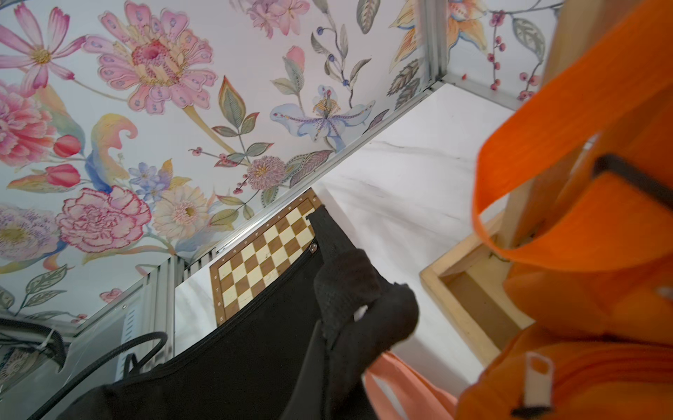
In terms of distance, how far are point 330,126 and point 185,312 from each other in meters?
0.454

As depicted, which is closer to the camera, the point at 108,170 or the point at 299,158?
the point at 108,170

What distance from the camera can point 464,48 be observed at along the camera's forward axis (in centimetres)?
46.6

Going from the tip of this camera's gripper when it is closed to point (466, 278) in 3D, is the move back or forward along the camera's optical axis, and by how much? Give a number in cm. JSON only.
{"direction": "forward", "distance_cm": 19.2}

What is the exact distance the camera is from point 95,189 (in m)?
0.403

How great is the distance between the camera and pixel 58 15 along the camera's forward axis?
0.913 feet

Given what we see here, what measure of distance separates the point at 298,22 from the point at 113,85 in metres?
0.287

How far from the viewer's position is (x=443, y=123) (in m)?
0.440

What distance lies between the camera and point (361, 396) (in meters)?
0.060

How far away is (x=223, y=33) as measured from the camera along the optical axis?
352 mm

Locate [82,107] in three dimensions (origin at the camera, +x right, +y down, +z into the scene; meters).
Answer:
(-0.351, -0.125, 0.335)

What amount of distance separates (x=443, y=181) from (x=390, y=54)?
27.7 cm

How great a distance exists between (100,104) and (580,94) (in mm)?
501

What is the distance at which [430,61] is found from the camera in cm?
52.0

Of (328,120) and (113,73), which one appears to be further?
(328,120)

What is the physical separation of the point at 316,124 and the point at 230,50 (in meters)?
0.199

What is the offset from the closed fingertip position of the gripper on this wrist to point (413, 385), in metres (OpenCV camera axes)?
(0.085, 0.121, 0.140)

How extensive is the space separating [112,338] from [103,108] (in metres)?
0.432

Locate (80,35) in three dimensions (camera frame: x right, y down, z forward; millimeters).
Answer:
(-312, -195, 295)

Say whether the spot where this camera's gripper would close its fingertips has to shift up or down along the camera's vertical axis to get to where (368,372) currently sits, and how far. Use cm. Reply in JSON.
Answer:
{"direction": "down", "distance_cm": 12.5}

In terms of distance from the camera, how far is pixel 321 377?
6.6 centimetres

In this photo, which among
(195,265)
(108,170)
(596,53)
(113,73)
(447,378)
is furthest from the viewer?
(195,265)

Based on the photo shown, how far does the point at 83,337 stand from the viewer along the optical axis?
52.1cm

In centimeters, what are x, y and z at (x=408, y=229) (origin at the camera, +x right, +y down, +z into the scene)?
(12.2, 3.9, 35.8)

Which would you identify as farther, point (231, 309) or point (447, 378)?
point (231, 309)

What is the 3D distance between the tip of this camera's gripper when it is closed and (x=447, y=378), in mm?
238

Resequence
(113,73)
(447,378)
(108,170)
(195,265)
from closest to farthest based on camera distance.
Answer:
(447,378) < (113,73) < (108,170) < (195,265)
